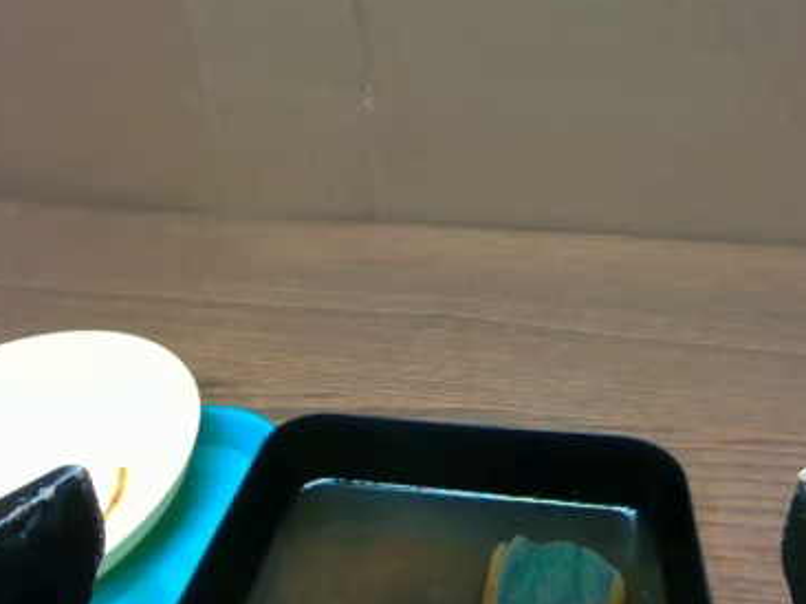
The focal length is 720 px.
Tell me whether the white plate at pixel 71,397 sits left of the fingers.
yes
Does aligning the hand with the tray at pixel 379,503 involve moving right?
no
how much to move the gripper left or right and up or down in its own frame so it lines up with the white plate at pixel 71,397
left: 0.202 metres, down: 0.166 metres
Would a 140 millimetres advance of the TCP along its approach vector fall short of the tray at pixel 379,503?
yes
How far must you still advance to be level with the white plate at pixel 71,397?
roughly 0.245 metres
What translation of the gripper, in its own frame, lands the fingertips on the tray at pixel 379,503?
left: 0.029 metres, down: 0.179 metres, forward: 0.183 metres
